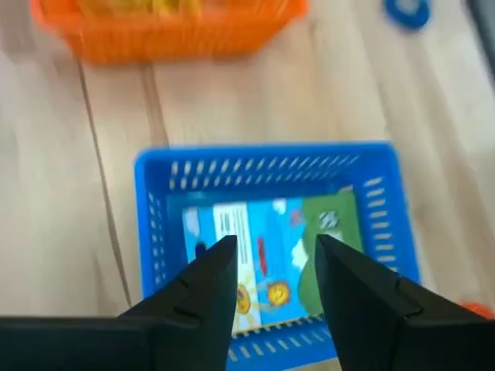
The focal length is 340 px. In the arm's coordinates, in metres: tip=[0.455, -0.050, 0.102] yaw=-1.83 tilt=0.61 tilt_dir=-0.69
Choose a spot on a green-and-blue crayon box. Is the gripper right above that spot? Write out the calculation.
Green-and-blue crayon box: at (267, 257)
Spot straight below the gripper: (216, 252)
Error right in the image: about 0.024 m
Error up in the image: about -0.003 m
Image right, in the arm's axes = (cos(yaw), sin(yaw)) = (cos(-1.83), sin(-1.83)) = (-0.256, -0.967)
Image up, in the arm's axes = (-sin(yaw), cos(yaw)) = (0.967, -0.256)
Move = error right * image right + error up * image up = 0.024 * (-0.256, -0.967) + (-0.003) * (0.967, -0.256) = (-0.009, -0.022) m
Target = tip + move = (0.455, -0.050) + (-0.009, -0.022) = (0.446, -0.072) m
Distance to move = sqrt((-0.009)^2 + (-0.022)^2) = 0.024 m
Lined up (within 0.02 m)? 0.024 >= 0.02, so no
